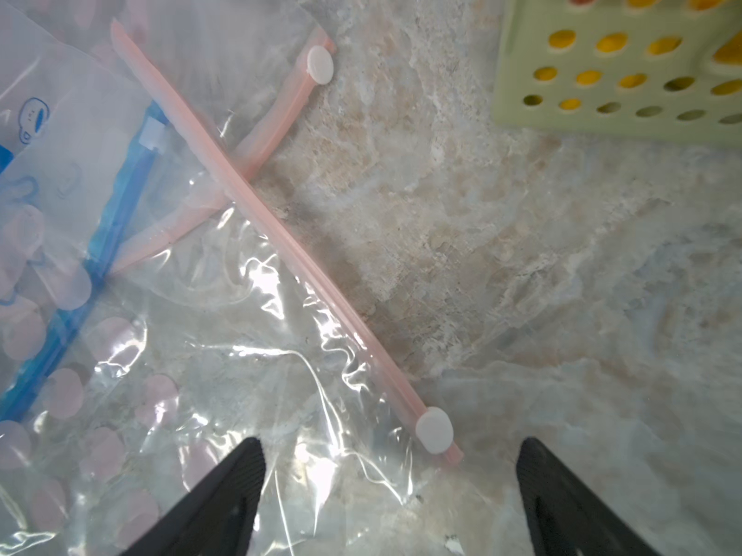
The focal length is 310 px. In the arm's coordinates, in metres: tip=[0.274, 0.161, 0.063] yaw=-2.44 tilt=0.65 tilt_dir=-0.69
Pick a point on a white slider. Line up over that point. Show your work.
White slider: pixel (435, 429)
Going straight down, the gripper lands at: (410, 414)
Gap right in the picture: about 0.012 m
Gap up in the picture: about -0.005 m
Picture right, in the arm's axes = (cos(yaw), sin(yaw)) = (cos(-2.44), sin(-2.44)) = (-0.764, -0.645)
Picture up, in the arm's axes = (-sin(yaw), cos(yaw)) = (0.645, -0.764)
Move = gap right * picture right + gap up * picture up = 0.012 * (-0.764, -0.645) + (-0.005) * (0.645, -0.764) = (-0.012, -0.004) m
New position = tip + move = (0.274, 0.161) + (-0.012, -0.004) = (0.262, 0.157) m
Distance to move = sqrt((-0.012)^2 + (-0.004)^2) = 0.013 m
Lined up before the move (within 0.02 m)? 0.013 < 0.02, so yes
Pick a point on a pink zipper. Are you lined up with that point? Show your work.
Pink zipper: pixel (305, 274)
Going straight down, the gripper lands at: (410, 414)
Gap right in the picture: about -0.048 m
Gap up in the picture: about 0.060 m
Picture right, in the arm's axes = (cos(yaw), sin(yaw)) = (cos(-2.44), sin(-2.44)) = (-0.764, -0.645)
Picture up, in the arm's axes = (-sin(yaw), cos(yaw)) = (0.645, -0.764)
Move = gap right * picture right + gap up * picture up = -0.048 * (-0.764, -0.645) + 0.060 * (0.645, -0.764) = (0.075, -0.015) m
New position = tip + move = (0.274, 0.161) + (0.075, -0.015) = (0.349, 0.146) m
Distance to move = sqrt(0.075^2 + (-0.015)^2) = 0.076 m
Lined up (within 0.02 m)? 0.076 >= 0.02, so no
